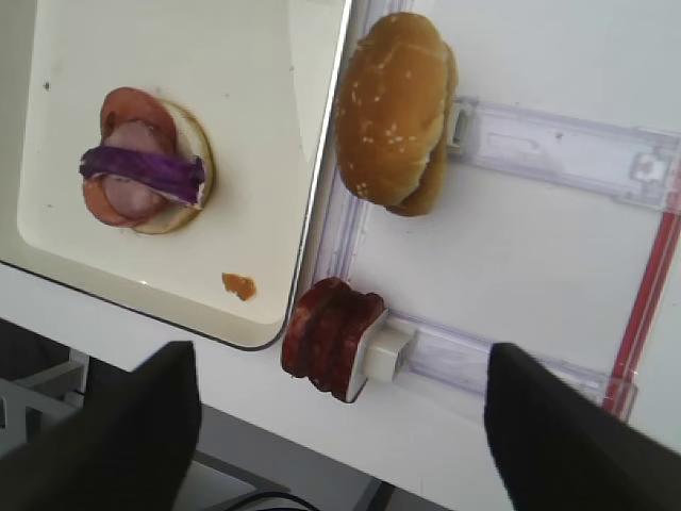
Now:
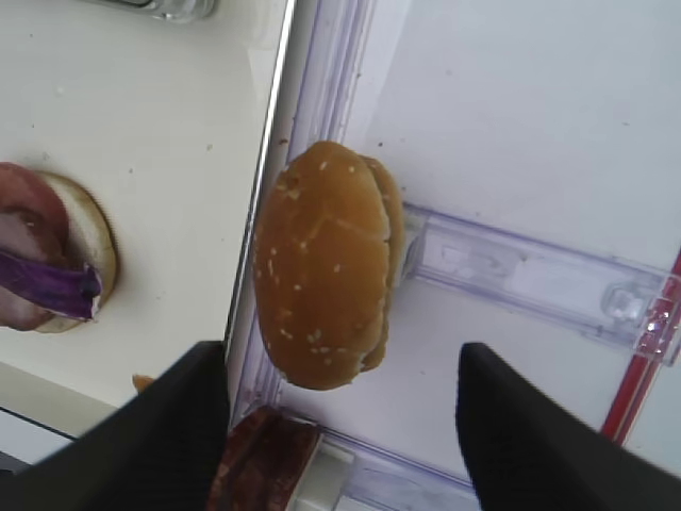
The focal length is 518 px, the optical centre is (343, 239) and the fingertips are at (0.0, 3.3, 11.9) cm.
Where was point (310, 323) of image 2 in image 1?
[387, 121]
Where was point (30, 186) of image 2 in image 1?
[148, 102]
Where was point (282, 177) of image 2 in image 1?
[359, 43]
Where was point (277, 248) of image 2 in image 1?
[358, 81]
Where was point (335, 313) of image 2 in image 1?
[407, 109]
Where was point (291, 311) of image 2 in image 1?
[372, 120]
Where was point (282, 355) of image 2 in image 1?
[363, 163]
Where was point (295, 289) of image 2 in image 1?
[375, 100]
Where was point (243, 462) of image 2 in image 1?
[322, 311]
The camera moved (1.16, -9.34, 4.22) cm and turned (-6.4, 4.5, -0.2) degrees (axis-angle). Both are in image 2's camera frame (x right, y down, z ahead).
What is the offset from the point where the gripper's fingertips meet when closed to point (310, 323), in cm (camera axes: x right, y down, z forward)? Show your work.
In image 1: (387, 121)
Lens distortion: small
Without the rotation = (387, 121) rotated by (6.4, -4.5, 0.2) degrees = (347, 59)
Disparity in y = 59 - 323 = -264 px
Pixels from centre = 59 - 239 = -180 px
Depth = (focal length · move down - pixels from centre · move ahead) / disparity = (518 · (-9.34) - (-180) · 4.22) / (-264) = (-4838.12 - (-759.6)) / (-264) = -4078.52 / (-264) = 15.4 cm
Right of the camera = (x - centre x) · depth / focal length = (310 - 343) · 15.4 / 518 = -1.0 cm
Down from the camera = (y - centre y) · depth / focal length = (323 - 239) · 15.4 / 518 = 2.5 cm
From the fingertips = (right, down, depth) - fingertips = (-1.0, 2.5, 15.4) - (0.0, 3.3, 11.9) = (-1.0, -0.8, 3.5) cm
Between the fingers? no
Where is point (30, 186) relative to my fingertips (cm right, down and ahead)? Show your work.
In image 1: (148, 102)
Lens distortion: small
Without the rotation = (148, 102) rotated by (6.4, -4.5, 0.2) degrees = (92, 31)
Disparity in y = 31 - 186 = -155 px
Pixels from centre = 31 - 239 = -208 px
Depth = (focal length · move down - pixels from centre · move ahead) / disparity = (518 · (-9.34) - (-208) · 4.22) / (-155) = (-4838.12 - (-877.76)) / (-155) = -3960.36 / (-155) = 25.6 cm
Right of the camera ≈ -15.3 cm
Down from the camera ≈ -2.6 cm
From the fingertips = (right, down, depth) - fingertips = (-15.3, -2.6, 25.6) - (0.0, 3.3, 11.9) = (-15.3, -5.9, 13.7) cm
Between the fingers? no
